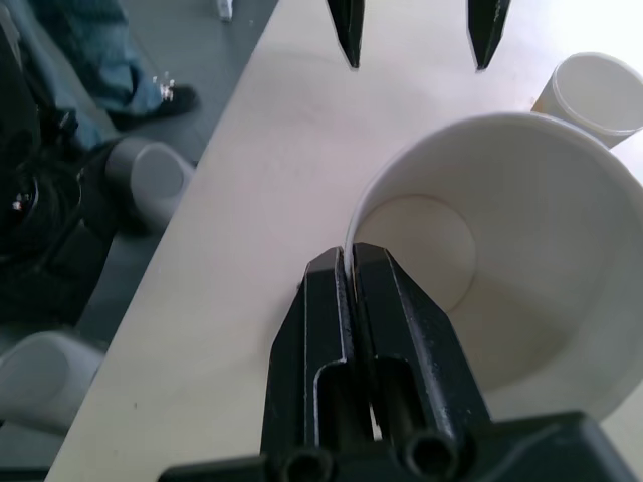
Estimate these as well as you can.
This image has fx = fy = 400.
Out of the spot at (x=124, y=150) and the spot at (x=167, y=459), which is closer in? the spot at (x=167, y=459)
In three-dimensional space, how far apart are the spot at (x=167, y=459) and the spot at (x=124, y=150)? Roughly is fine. 35 cm
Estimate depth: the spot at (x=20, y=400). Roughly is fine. 37 cm
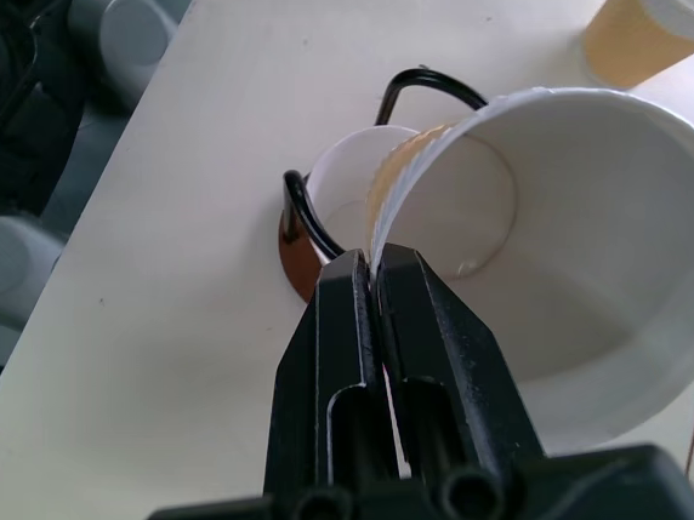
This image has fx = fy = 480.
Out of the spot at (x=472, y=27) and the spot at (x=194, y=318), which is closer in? the spot at (x=194, y=318)
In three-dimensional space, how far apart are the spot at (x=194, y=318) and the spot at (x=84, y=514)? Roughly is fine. 11 cm
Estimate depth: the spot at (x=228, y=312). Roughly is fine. 27 cm
